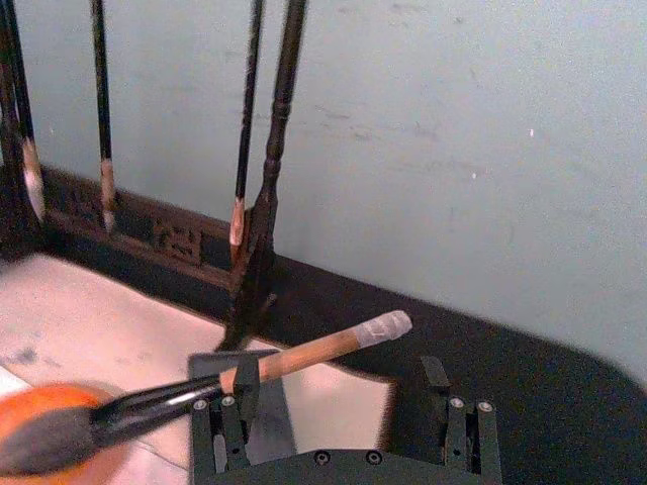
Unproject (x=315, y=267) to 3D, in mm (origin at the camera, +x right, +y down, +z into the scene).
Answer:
(-6, 30, 487)

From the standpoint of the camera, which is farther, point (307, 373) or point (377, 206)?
point (377, 206)

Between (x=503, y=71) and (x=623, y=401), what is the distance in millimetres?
320

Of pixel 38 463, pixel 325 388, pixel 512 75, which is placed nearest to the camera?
pixel 38 463

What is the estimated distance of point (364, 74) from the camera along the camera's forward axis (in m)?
0.389

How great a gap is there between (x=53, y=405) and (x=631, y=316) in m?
0.508

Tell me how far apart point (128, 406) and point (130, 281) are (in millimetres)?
200

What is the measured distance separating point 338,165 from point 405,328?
0.807ft

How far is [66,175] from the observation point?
347 millimetres

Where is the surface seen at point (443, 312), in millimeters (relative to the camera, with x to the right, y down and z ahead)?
(136, 78, 445)

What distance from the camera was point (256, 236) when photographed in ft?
0.987

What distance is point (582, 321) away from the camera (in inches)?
16.47

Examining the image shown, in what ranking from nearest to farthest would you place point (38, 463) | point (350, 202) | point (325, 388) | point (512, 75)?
point (38, 463)
point (325, 388)
point (512, 75)
point (350, 202)

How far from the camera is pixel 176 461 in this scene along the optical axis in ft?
0.807

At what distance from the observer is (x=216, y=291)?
15.93 inches

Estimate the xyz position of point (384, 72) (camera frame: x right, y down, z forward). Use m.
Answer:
(0.061, -0.165, 0.382)

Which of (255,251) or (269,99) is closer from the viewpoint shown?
(255,251)

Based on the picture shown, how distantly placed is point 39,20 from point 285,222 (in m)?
0.386

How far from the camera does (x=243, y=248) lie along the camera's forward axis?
1.011 ft

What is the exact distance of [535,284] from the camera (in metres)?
0.419

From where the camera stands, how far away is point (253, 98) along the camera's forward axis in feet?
0.848

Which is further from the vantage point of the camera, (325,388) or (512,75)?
(512,75)

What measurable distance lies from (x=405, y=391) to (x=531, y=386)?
12.5cm
